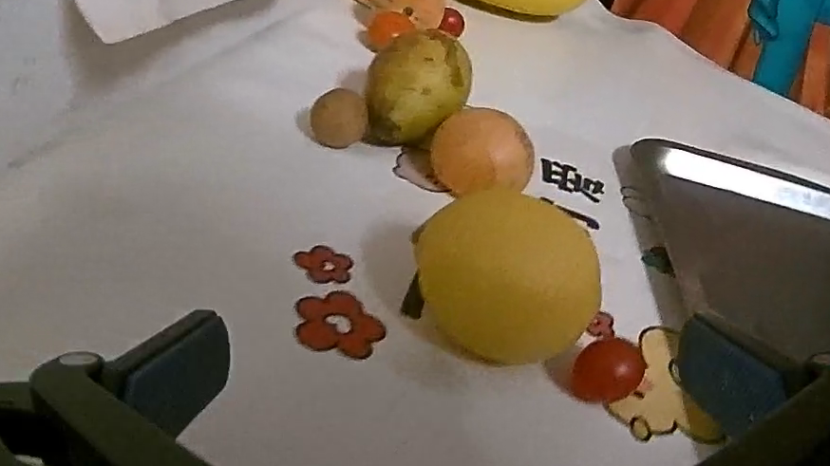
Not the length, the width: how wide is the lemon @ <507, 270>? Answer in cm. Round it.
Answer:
6 cm
